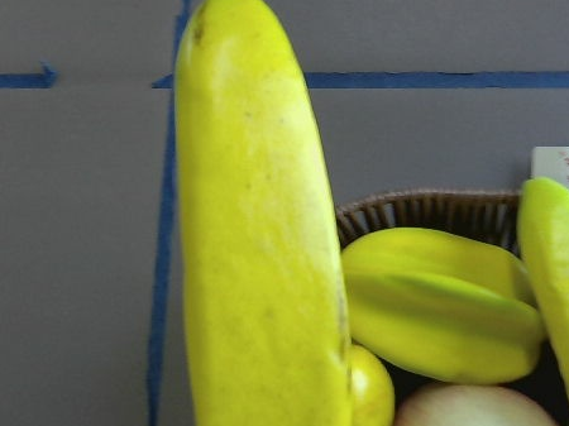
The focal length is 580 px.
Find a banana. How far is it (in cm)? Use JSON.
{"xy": [267, 338], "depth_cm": 11.4}
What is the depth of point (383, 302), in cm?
27.4
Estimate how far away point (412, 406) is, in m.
0.267
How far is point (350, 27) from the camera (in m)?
0.364
